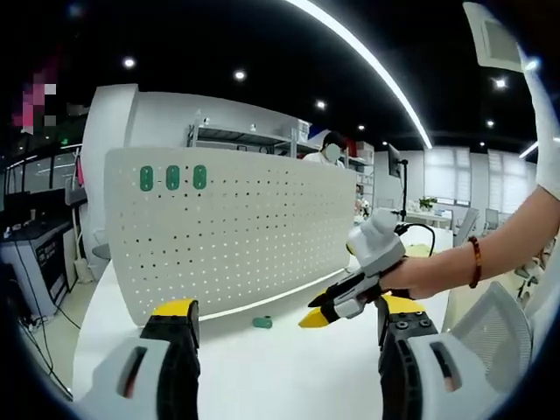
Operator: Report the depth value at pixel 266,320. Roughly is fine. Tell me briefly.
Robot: Roughly 35 cm.
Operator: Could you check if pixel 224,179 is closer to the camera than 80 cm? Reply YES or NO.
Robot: YES.
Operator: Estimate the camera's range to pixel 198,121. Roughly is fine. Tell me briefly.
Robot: 180 cm, roughly.
